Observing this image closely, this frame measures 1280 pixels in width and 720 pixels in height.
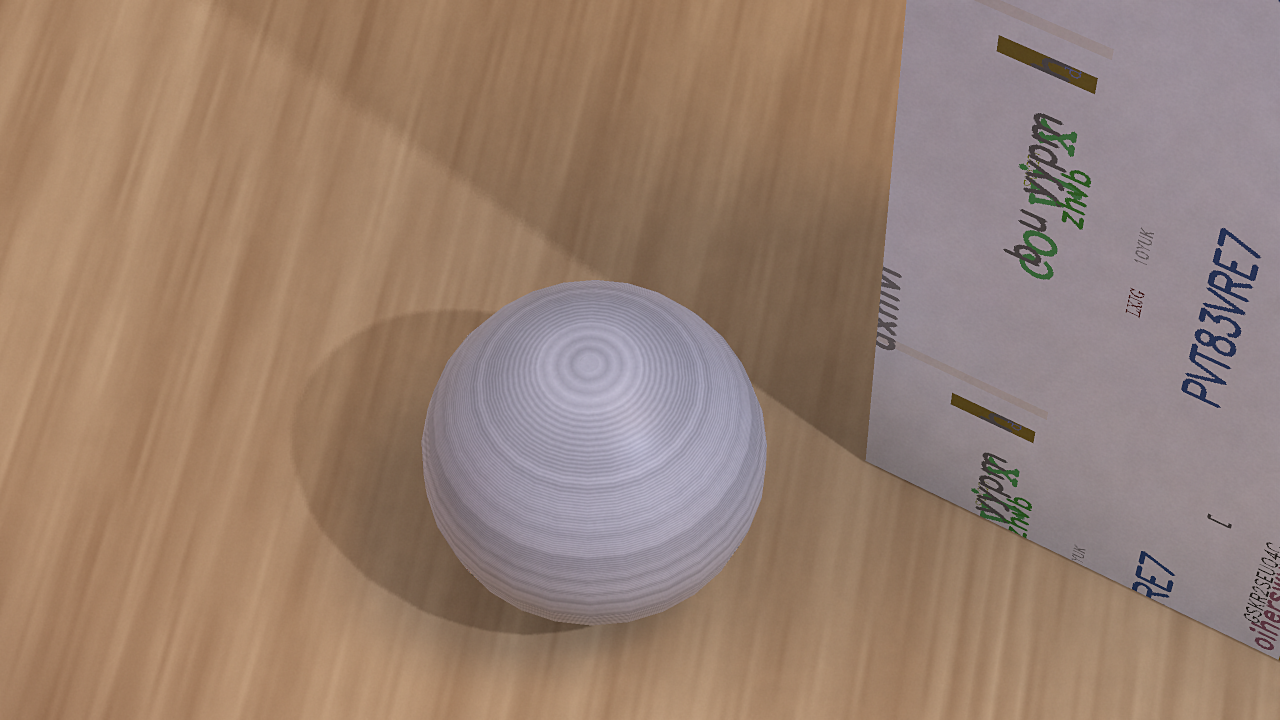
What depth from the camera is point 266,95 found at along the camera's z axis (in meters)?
0.612

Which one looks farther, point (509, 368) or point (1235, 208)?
point (509, 368)

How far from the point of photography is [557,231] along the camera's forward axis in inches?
23.43

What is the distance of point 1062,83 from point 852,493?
0.131 meters

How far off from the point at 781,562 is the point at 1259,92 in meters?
0.157

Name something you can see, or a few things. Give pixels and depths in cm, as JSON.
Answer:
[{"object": "ball", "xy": [594, 453], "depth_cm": 51.0}]

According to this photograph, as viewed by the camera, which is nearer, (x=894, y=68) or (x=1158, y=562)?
(x=1158, y=562)

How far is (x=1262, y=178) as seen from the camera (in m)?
0.446

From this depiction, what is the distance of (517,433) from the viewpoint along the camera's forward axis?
51.3 cm

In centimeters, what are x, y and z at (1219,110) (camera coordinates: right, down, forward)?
(7.8, -3.4, 43.9)

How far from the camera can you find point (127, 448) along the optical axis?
0.573 meters

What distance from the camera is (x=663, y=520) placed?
51.4cm

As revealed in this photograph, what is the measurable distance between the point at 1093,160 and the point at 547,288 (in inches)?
4.27

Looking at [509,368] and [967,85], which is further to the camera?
[509,368]

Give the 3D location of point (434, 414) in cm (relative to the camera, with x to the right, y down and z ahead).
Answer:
(-3.3, 0.9, 52.8)

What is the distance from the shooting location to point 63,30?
62.1 cm

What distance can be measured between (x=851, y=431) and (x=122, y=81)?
15.5 cm

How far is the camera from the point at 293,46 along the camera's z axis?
618mm
